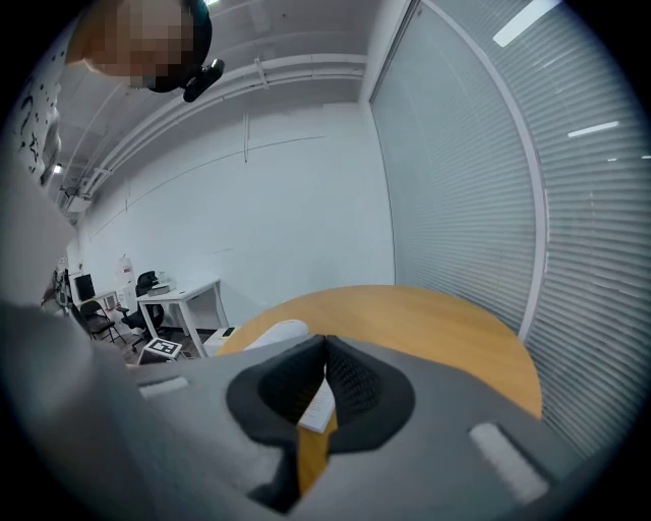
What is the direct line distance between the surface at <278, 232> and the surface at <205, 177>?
Estimated: 119.6 cm.
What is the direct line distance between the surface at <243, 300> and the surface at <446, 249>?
Estimated: 197.9 cm.
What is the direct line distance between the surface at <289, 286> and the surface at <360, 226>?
Estimated: 101.3 cm.
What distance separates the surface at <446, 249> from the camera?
70.8 cm from the camera.
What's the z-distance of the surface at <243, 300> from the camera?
168.1 cm from the camera.
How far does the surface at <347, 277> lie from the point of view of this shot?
Approximately 165.0 cm.
